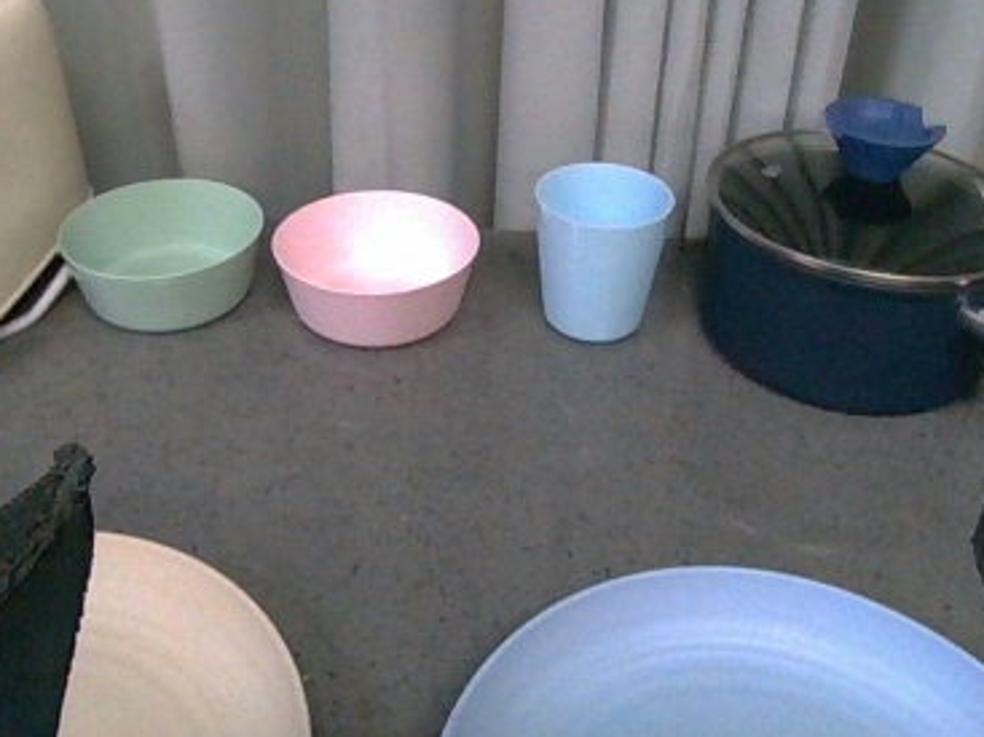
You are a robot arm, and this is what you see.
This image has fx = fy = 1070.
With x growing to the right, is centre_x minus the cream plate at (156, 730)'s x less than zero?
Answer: No.
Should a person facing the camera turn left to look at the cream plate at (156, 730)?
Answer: No.
